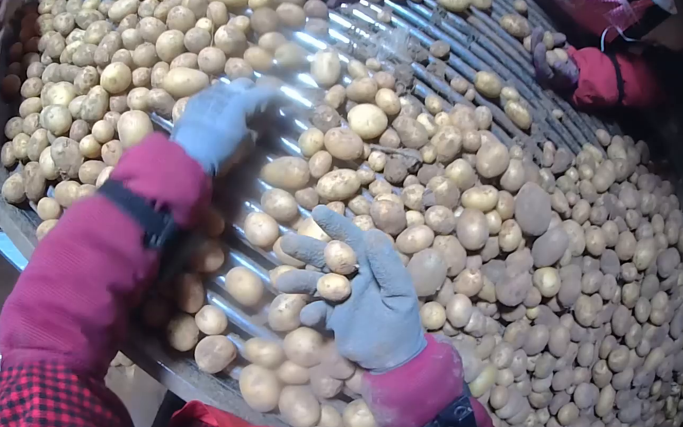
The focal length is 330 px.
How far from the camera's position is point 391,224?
1.166 ft

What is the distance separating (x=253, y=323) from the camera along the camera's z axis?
372mm

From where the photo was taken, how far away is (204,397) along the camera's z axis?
303 mm

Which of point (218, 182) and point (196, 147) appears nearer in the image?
point (196, 147)

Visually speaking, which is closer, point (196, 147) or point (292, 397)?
point (196, 147)

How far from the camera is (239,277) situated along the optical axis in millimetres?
338

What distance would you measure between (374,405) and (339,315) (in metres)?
0.098

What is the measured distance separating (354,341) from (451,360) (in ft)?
0.308

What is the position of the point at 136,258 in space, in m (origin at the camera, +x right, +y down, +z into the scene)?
(-0.161, 0.034, 0.220)

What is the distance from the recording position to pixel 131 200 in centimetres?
22.0

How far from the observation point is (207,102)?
28.8cm

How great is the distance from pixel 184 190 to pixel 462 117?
14.59 inches

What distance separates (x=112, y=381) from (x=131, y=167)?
53.1 cm

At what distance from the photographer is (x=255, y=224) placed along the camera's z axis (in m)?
0.356

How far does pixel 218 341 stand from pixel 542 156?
0.549m

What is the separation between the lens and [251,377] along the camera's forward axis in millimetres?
333

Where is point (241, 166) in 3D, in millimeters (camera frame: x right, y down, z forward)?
(-122, -59, 388)

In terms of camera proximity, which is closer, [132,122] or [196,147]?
[196,147]

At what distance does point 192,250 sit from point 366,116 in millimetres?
258

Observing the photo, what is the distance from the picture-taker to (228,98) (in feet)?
0.956

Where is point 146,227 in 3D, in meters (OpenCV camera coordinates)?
(-0.158, 0.009, 0.232)
